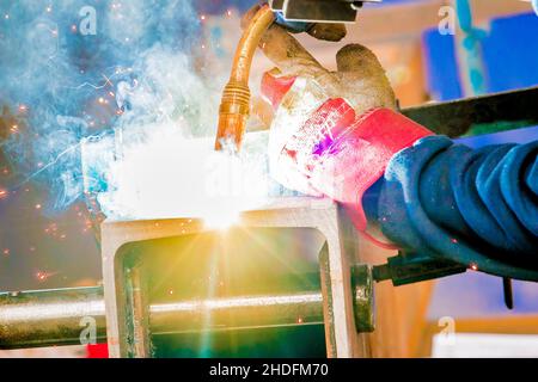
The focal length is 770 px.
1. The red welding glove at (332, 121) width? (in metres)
0.135 metres
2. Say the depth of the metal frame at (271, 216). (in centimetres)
70.8 centimetres
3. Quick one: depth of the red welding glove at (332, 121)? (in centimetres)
76.4 centimetres
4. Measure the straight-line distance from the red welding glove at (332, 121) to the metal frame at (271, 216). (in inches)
4.9 inches
